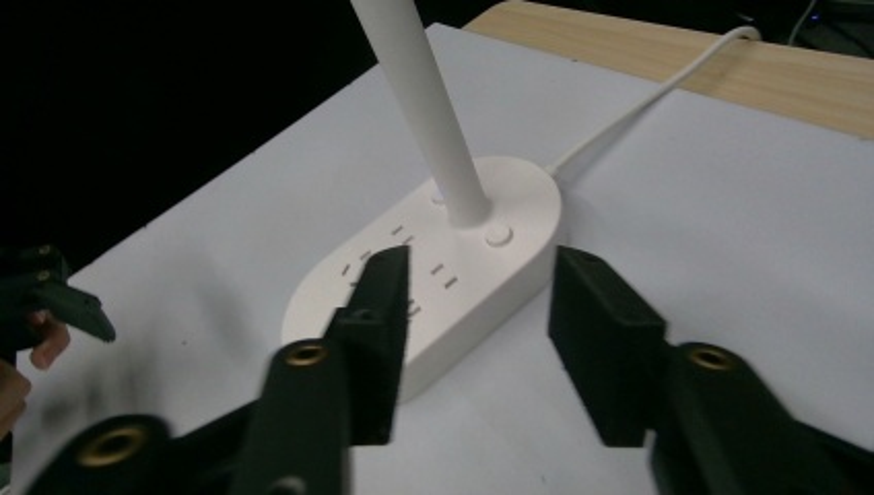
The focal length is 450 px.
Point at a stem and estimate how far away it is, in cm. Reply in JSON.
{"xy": [429, 114], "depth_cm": 19.6}
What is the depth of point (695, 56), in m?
0.342
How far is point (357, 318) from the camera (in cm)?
7.5
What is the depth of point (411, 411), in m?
0.229
